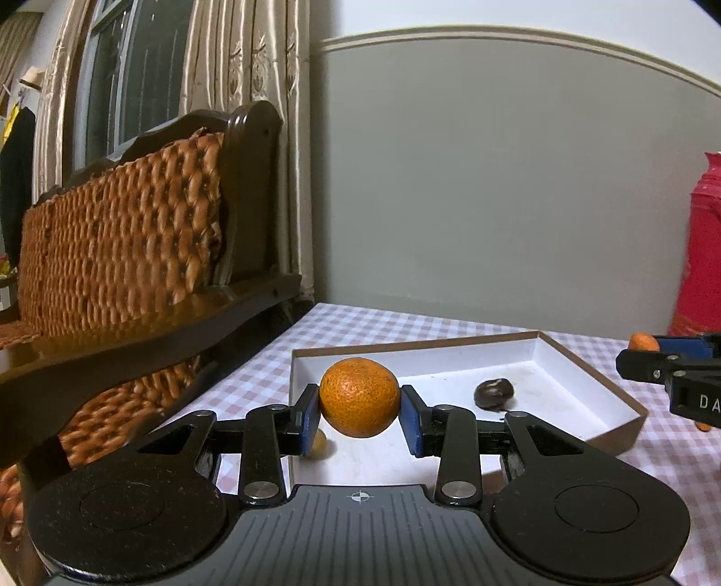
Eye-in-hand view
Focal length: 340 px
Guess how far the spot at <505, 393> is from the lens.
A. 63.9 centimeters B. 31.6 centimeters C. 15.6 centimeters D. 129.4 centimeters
B.
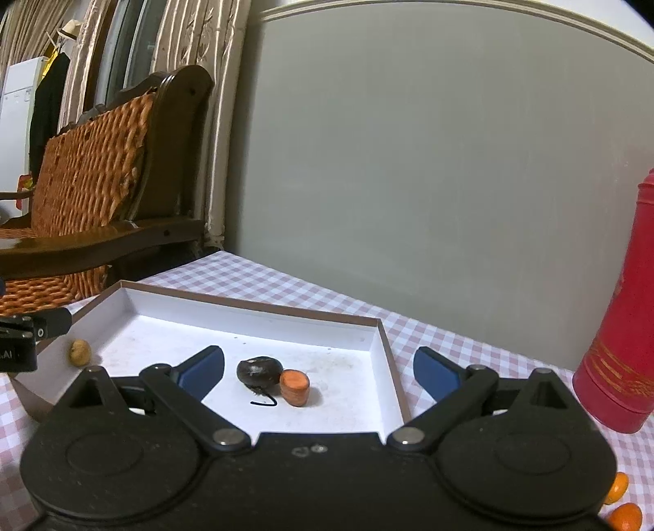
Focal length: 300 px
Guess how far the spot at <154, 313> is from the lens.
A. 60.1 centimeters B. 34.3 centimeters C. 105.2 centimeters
B.
